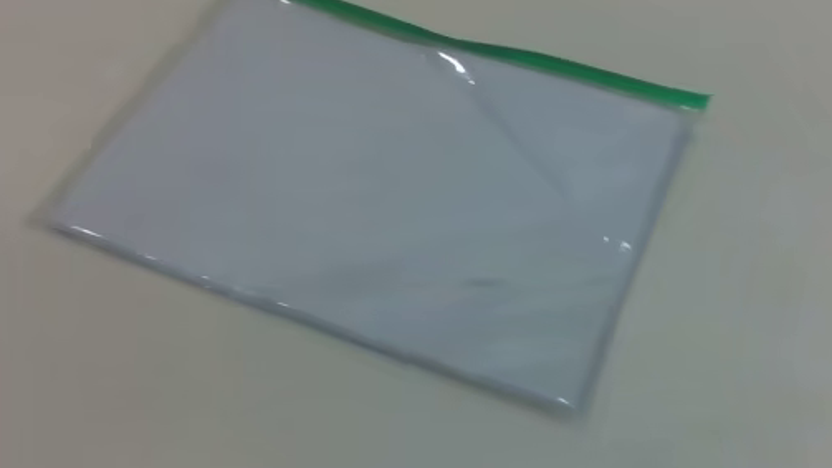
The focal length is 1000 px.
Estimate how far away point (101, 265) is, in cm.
54.1
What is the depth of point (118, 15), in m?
0.638
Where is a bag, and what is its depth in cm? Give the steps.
Location: (384, 204)
Edge pixels: (144, 87), (638, 257)
Span in pixels = sqrt((638 - 144)^2 + (257 - 87)^2) = 522 px
Physical span ≈ 31.2 cm
Depth = focal length * physical span / span in pixels = 1000 * 31.2 / 522 = 59.8 cm
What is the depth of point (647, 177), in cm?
60.8
